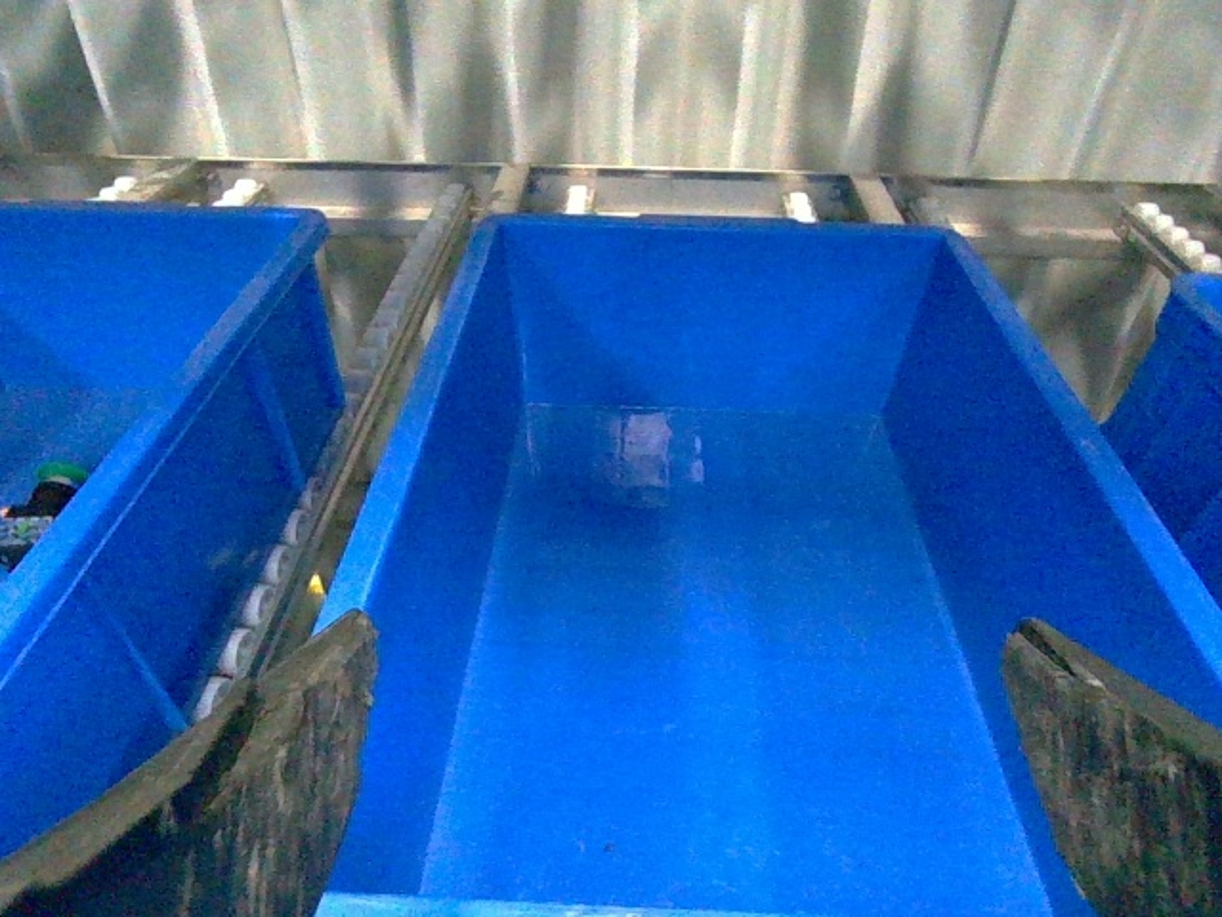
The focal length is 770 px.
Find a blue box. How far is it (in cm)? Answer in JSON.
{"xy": [728, 495], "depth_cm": 60.4}
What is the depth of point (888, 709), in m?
0.456
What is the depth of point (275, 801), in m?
0.078
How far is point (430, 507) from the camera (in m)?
0.415
